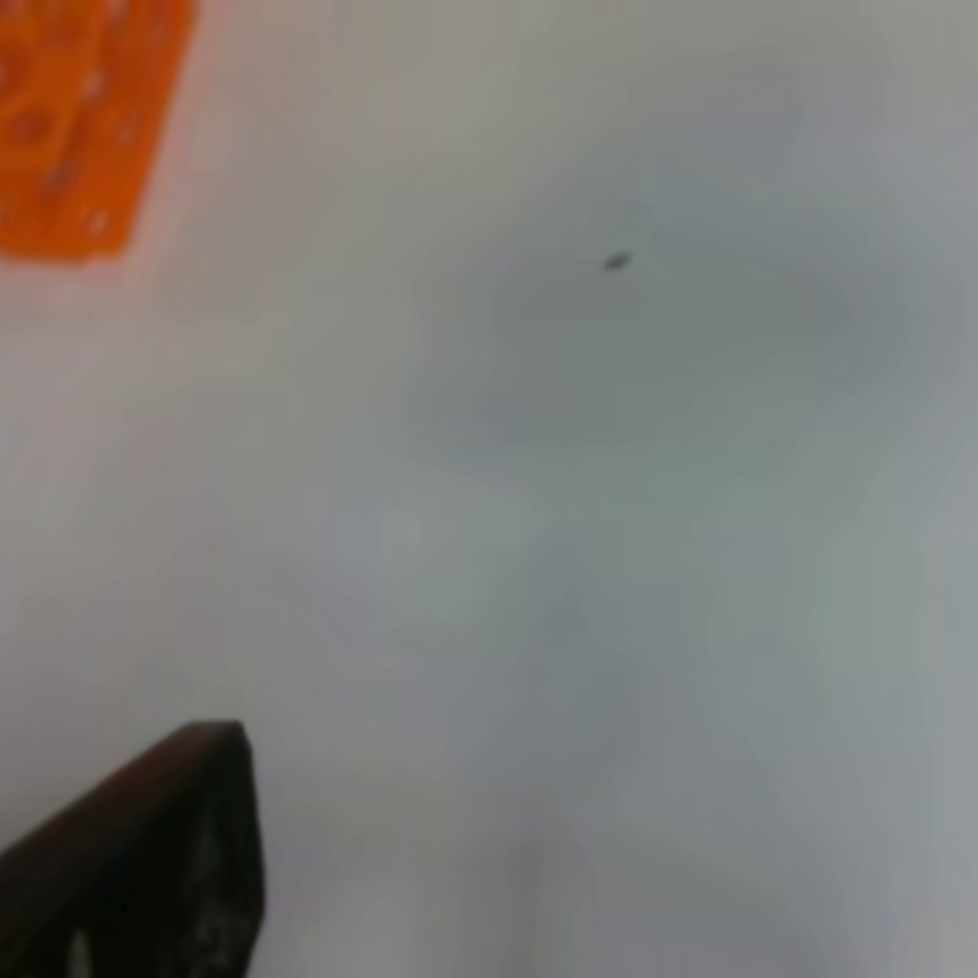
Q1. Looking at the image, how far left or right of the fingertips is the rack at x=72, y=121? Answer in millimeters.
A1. Left: 172mm.

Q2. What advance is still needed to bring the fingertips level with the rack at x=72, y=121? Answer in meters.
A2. 0.279m.

